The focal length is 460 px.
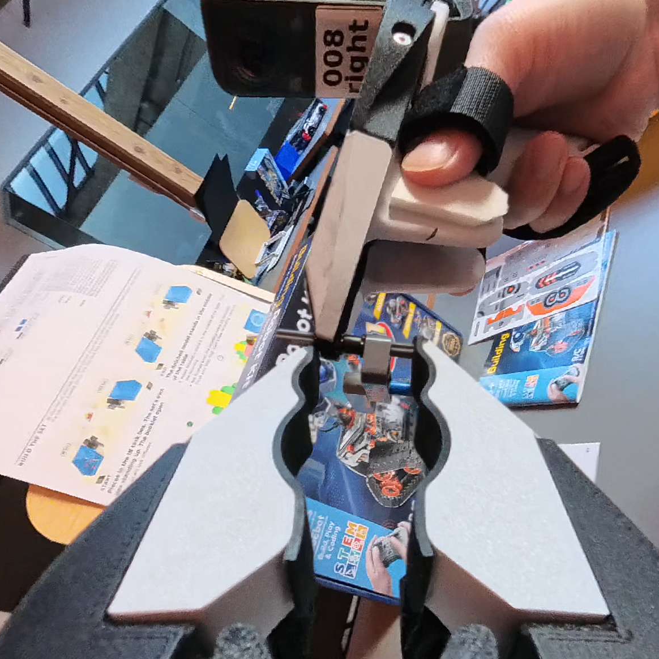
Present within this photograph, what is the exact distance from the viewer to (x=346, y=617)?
0.47 metres

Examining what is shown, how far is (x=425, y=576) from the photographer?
0.07 m

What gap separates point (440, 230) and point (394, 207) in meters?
0.02

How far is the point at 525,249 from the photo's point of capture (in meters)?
0.55

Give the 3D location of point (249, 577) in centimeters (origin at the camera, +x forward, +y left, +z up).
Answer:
(6.5, 1.1, -3.7)

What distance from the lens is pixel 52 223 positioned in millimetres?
4300

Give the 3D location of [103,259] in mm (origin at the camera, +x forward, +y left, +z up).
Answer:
(584, 262, 76)

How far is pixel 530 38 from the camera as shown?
16.5 centimetres

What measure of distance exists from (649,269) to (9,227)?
17.154 ft

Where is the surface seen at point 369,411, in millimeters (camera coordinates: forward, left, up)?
(455, -44, -87)

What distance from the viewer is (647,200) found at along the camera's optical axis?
426 mm

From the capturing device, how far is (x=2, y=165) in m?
4.05

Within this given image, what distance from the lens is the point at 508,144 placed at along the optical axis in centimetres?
18.9

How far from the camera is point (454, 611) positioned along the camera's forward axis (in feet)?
0.21
